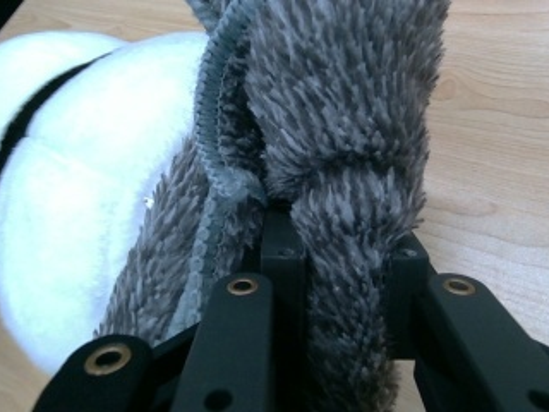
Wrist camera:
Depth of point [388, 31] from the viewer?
approx. 7.1 centimetres
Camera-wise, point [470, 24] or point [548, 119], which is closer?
point [548, 119]
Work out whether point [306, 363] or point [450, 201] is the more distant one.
point [450, 201]
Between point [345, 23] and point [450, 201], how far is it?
approx. 13.2 centimetres
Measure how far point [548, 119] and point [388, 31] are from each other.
approx. 15.0 centimetres
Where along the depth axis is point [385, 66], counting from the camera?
approx. 7.2 centimetres
